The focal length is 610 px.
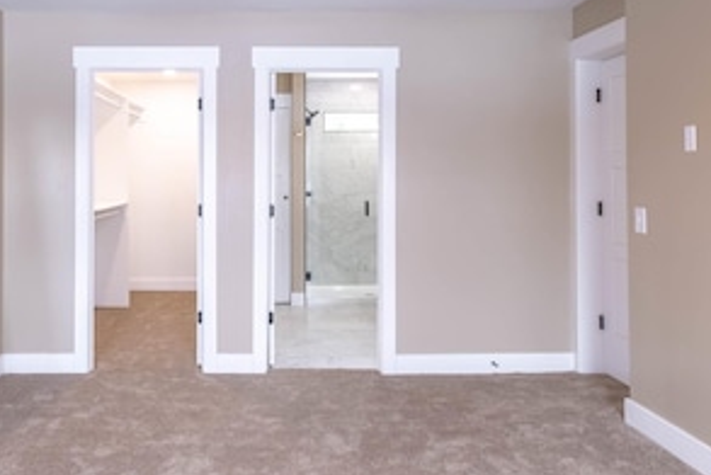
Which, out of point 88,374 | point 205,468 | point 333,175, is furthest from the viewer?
point 333,175

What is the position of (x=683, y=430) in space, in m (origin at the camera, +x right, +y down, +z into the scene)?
(1.40, 0.83, 3.12)

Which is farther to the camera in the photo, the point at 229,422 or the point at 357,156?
the point at 357,156

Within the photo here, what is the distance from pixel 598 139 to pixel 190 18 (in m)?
2.75

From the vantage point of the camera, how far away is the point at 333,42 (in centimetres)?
389

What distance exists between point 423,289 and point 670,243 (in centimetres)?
149

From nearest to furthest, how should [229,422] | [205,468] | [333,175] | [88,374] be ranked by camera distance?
[205,468] → [229,422] → [88,374] → [333,175]

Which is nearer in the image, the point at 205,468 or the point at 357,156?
the point at 205,468

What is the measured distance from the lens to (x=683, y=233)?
3.04 meters

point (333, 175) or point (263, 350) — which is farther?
point (333, 175)

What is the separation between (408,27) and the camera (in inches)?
156

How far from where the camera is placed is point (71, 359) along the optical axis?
149 inches

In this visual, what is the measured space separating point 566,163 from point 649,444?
5.72ft

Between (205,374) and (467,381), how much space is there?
65.0 inches

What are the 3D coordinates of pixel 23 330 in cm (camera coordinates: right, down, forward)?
(-219, 61, 373)

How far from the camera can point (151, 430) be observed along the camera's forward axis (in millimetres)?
3053

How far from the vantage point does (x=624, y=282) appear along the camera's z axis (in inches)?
161

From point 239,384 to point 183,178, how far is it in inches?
135

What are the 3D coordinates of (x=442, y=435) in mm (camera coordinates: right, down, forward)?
(382, 953, 3254)

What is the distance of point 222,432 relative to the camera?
10.1ft

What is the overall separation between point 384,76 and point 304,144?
7.60 feet

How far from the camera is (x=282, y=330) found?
526 cm

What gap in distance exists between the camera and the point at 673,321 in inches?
124
